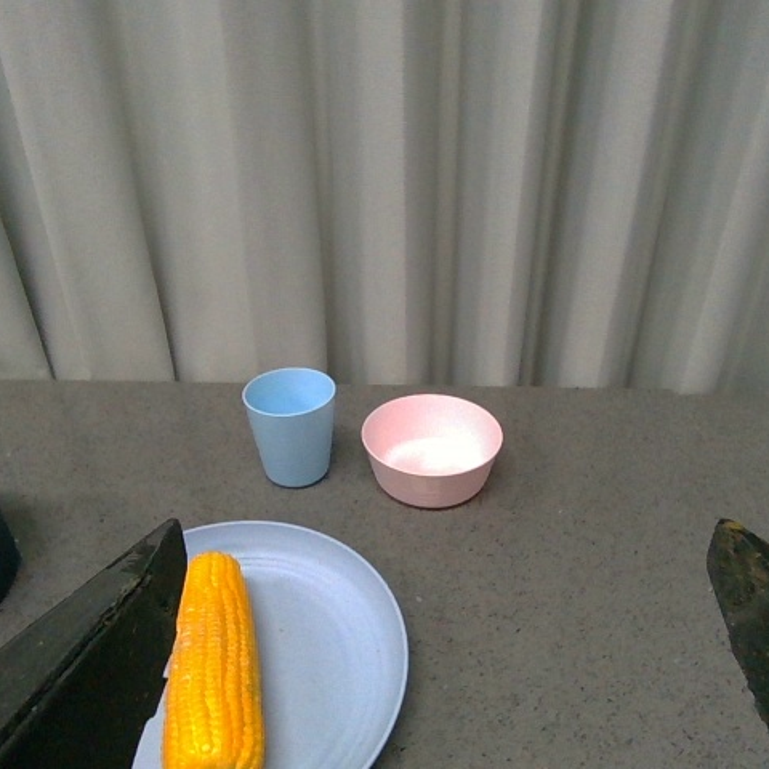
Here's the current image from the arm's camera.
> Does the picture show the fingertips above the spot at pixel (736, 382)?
no
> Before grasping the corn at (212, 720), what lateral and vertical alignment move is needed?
left: 9.3 centimetres, down: 22.9 centimetres
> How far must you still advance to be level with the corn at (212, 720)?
11.5 centimetres
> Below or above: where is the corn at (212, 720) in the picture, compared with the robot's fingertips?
below
